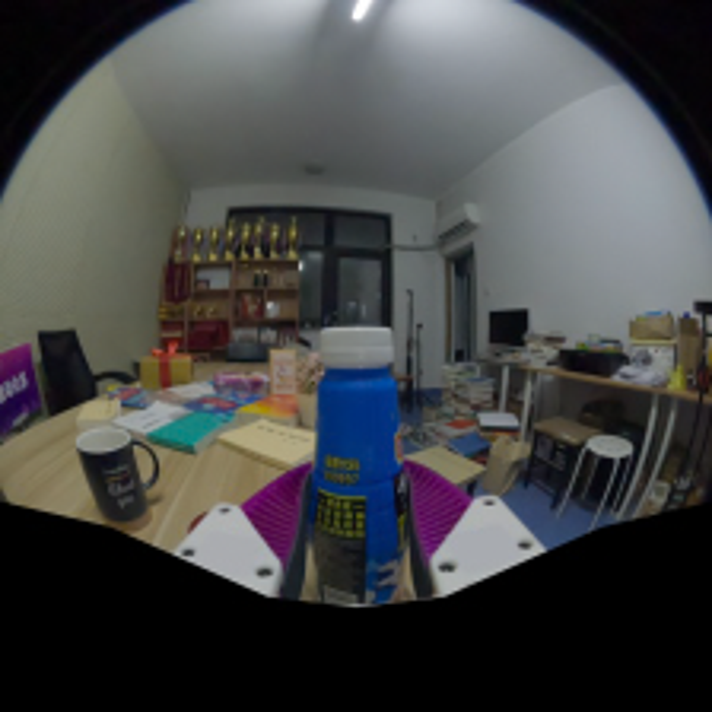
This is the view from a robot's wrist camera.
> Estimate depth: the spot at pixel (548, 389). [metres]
2.01
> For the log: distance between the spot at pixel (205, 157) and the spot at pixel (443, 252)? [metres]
3.51
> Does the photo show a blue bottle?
yes
